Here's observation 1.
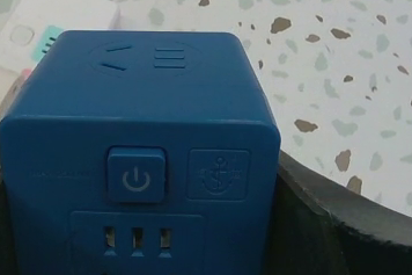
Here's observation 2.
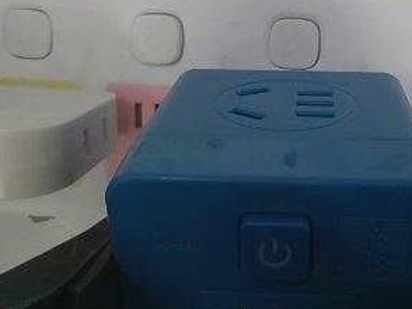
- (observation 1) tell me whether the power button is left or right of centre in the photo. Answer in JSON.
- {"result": "left"}
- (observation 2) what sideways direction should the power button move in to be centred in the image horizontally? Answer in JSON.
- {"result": "left"}
